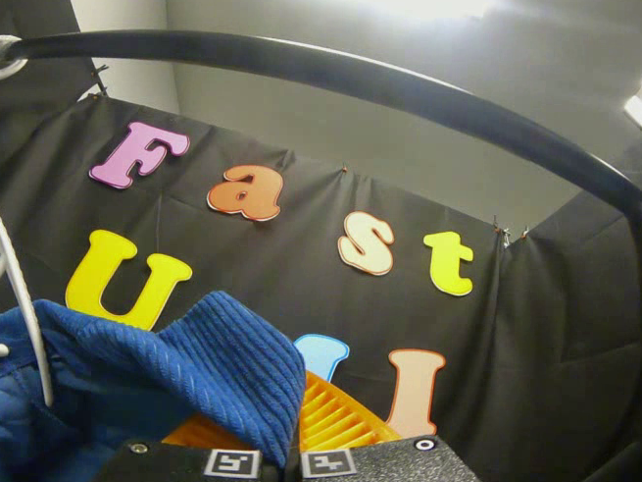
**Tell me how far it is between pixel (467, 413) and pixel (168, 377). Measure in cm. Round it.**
roughly 88 cm

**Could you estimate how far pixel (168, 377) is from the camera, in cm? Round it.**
roughly 10 cm

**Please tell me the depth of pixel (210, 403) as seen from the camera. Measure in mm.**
roughly 90 mm

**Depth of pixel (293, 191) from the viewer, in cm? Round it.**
roughly 100 cm

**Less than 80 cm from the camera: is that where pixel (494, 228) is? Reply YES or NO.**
NO

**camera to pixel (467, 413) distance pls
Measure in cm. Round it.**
roughly 67 cm

